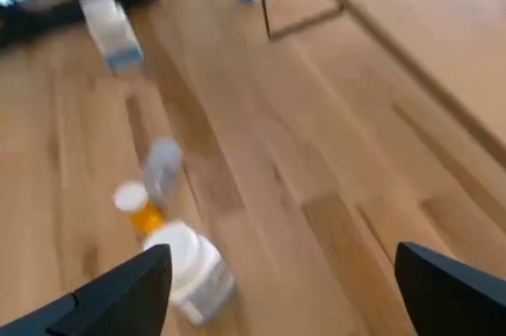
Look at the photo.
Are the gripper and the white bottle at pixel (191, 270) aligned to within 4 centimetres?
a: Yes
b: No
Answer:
b
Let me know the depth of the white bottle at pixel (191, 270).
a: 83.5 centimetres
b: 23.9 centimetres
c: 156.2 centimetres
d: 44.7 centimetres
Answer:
b
